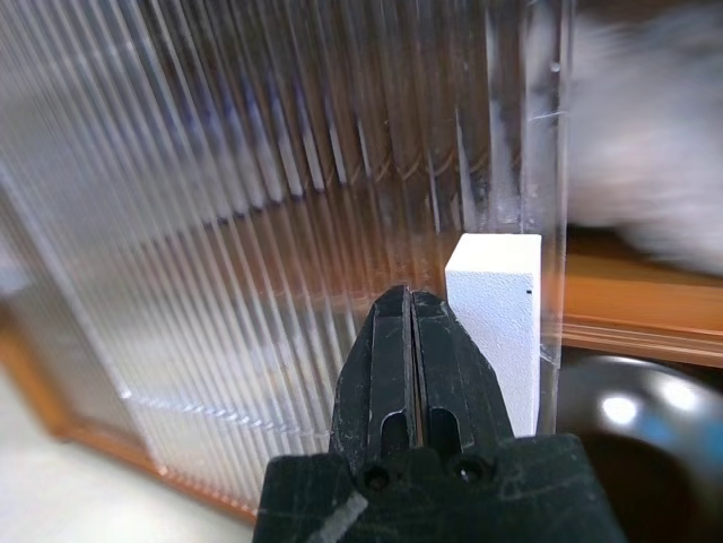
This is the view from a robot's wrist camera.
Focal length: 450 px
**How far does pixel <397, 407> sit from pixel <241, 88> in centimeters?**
14.2 cm

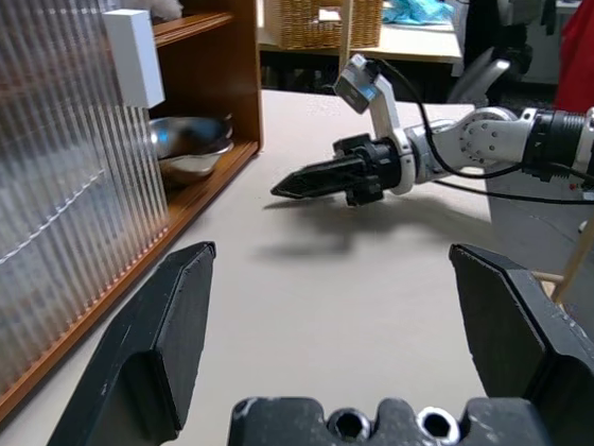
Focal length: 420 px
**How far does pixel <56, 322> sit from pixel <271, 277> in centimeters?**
15.3 cm

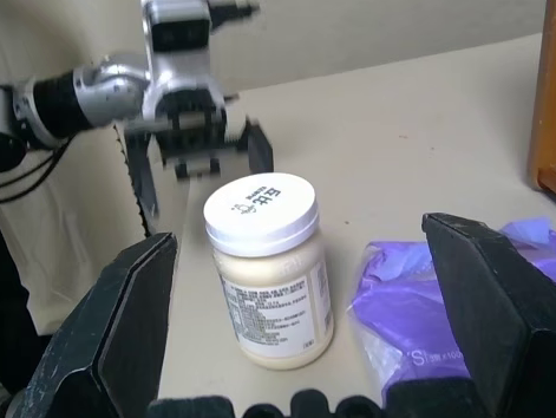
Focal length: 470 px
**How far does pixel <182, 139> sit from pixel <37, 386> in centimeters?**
27.5 cm

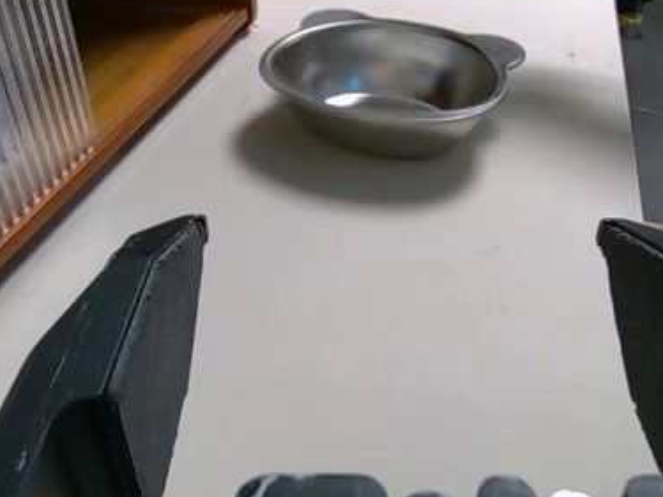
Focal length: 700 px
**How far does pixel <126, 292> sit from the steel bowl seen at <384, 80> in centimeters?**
38.0 cm

